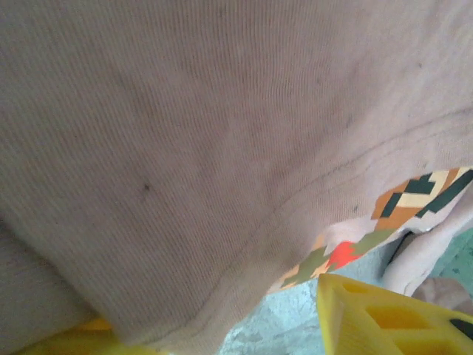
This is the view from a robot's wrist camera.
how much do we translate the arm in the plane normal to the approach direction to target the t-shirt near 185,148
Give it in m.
Shift 0.014 m left and 0.049 m up.

